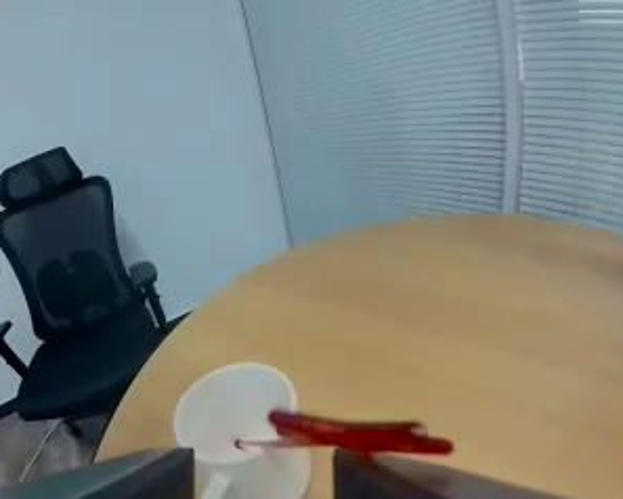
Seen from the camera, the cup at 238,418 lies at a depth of 226 mm.
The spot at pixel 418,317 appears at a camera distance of 412 mm.
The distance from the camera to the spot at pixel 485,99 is 816 mm.
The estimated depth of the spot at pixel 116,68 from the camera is 1239 mm.
